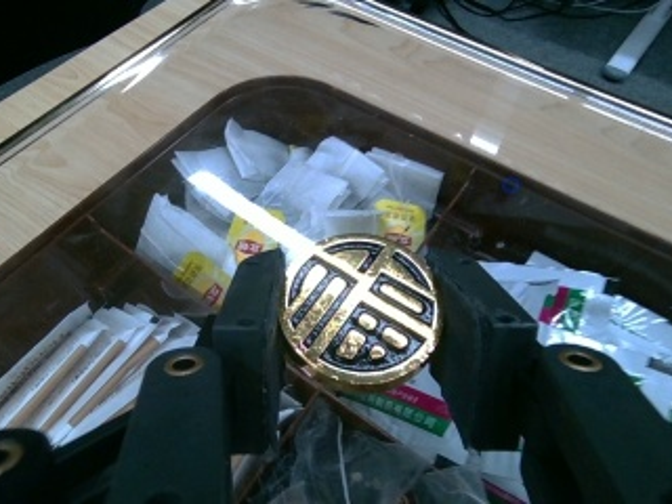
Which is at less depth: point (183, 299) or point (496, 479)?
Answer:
Point (496, 479), I think.
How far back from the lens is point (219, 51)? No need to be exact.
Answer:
Its depth is about 35 cm.
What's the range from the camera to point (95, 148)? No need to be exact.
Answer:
About 29 cm.
